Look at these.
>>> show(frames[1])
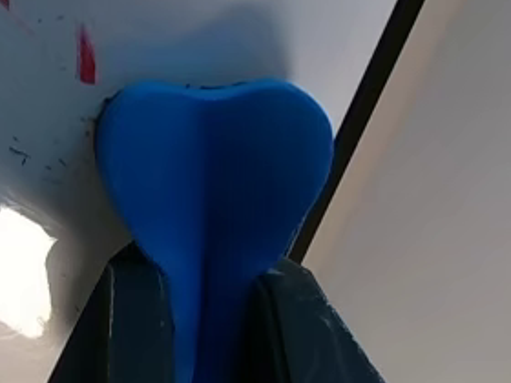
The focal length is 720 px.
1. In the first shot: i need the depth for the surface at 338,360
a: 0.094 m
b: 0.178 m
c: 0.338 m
a
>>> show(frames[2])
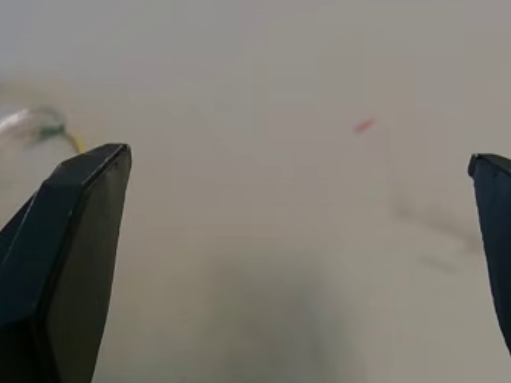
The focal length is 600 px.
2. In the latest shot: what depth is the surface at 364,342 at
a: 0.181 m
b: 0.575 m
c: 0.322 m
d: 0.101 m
a
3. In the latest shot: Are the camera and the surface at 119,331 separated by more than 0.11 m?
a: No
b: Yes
b
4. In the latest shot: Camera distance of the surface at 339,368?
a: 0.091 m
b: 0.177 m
b
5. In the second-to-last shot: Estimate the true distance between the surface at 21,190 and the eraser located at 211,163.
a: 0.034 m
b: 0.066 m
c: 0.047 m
a
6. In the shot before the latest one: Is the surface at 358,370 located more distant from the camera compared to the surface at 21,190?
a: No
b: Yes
a
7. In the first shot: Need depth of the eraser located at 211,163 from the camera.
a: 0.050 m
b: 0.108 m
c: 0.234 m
b
